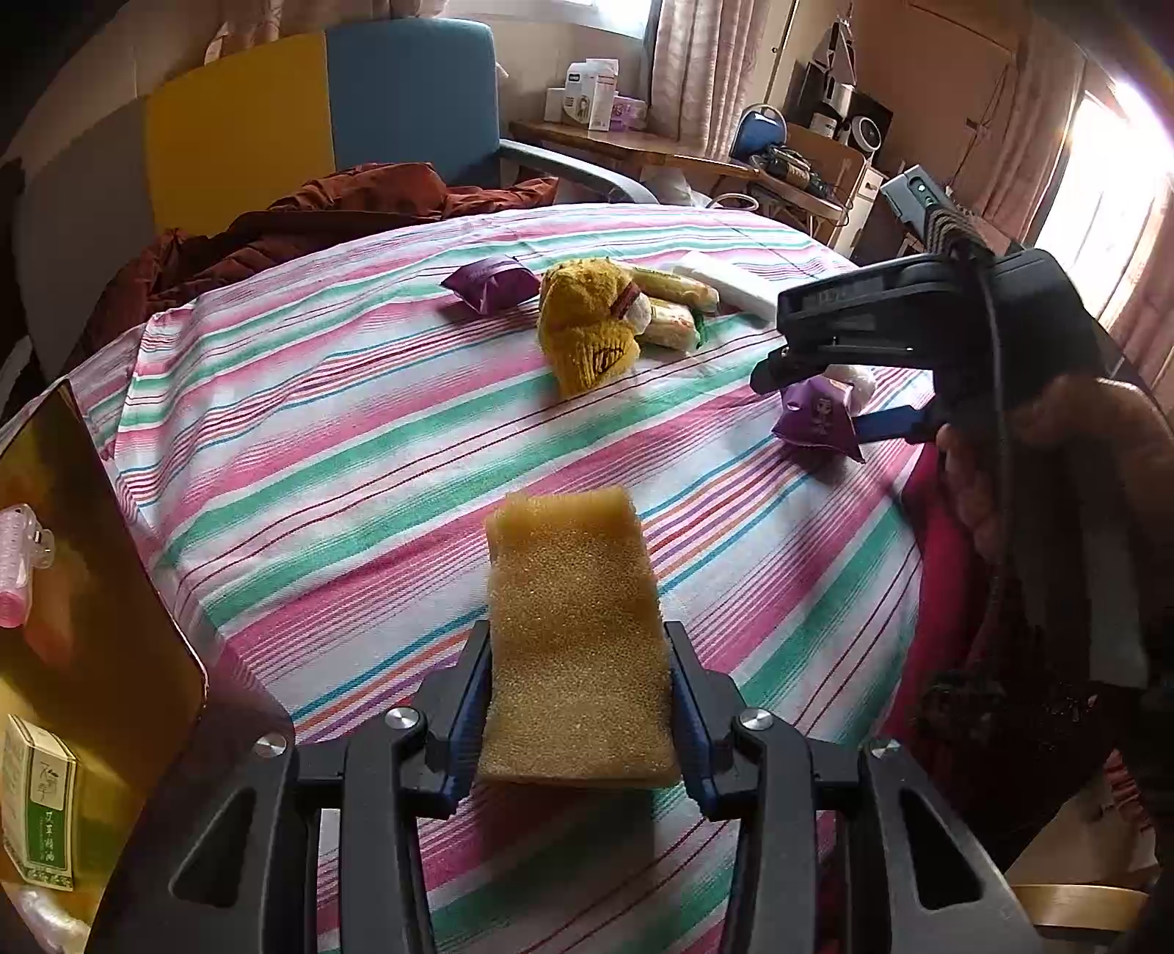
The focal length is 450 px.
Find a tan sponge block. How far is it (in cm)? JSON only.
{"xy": [580, 710], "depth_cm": 9.3}
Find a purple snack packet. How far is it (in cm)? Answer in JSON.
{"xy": [495, 282], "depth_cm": 26.2}
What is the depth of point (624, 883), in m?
0.103
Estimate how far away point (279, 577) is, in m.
0.145
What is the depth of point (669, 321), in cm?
26.9
